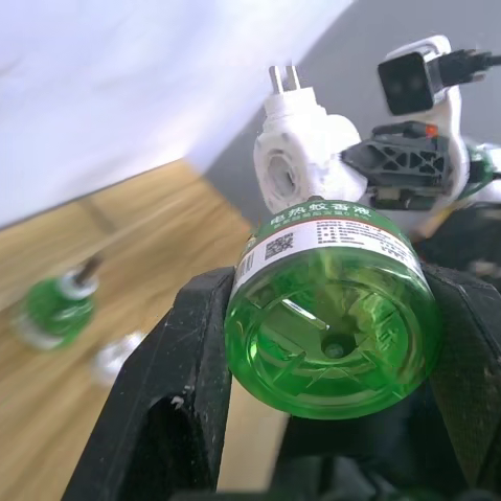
The real width of the green liquid bottle near (332, 323) is roughly 1.6 inches.
